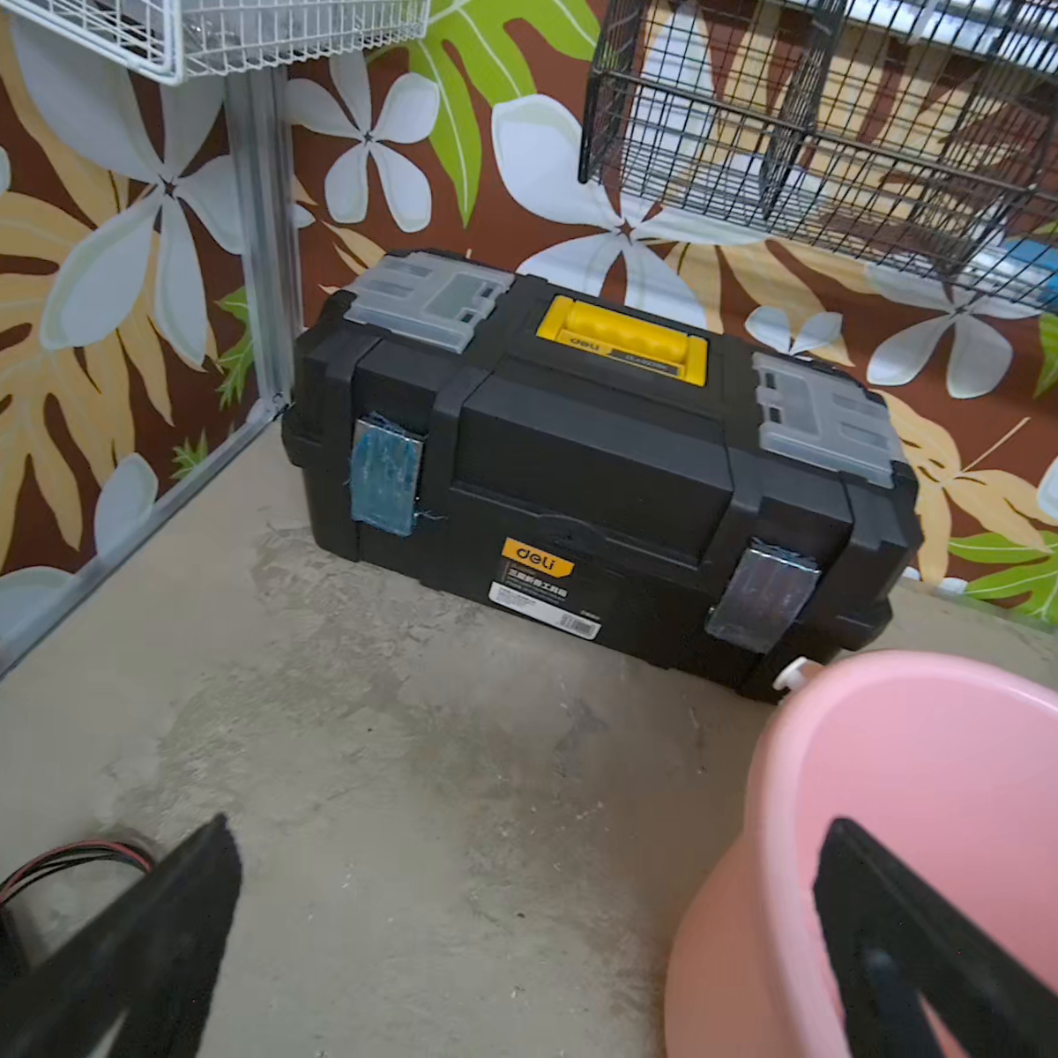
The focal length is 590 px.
### With the gripper opened to 4 in, will the toolbox fit between the fingers? Return a boolean.
False

### Report the longest visible dimension of the toolbox.
15.0 in

### Depth to the toolbox, please.
14.0 in

